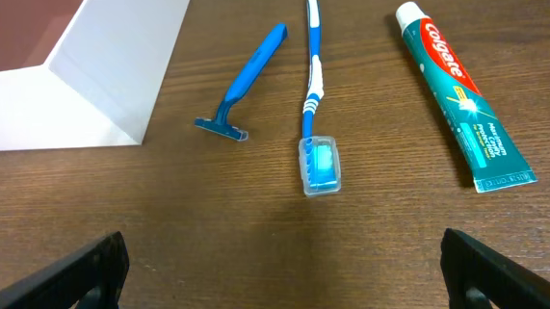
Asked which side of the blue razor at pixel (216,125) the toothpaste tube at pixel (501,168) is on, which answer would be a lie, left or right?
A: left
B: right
A

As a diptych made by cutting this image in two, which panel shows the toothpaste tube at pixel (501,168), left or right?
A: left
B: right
B

